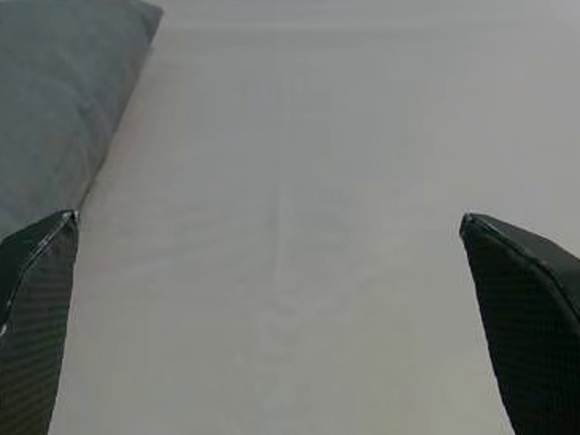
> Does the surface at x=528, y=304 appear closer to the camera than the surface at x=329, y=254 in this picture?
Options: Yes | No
Yes
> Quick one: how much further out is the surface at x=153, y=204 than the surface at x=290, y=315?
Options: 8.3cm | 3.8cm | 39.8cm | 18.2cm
8.3cm
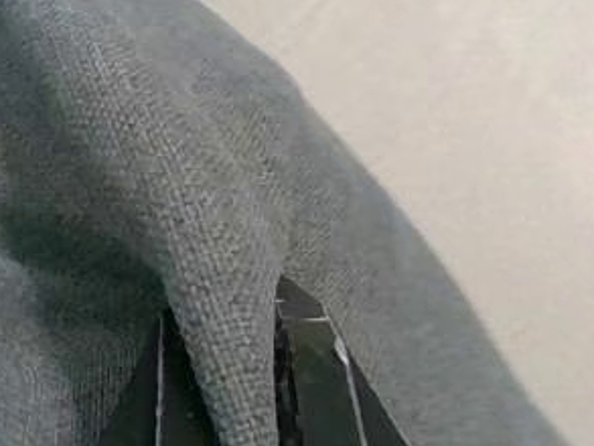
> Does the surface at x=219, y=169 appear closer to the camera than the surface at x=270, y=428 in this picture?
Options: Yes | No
No
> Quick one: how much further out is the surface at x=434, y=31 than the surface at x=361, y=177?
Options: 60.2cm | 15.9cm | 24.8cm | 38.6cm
38.6cm
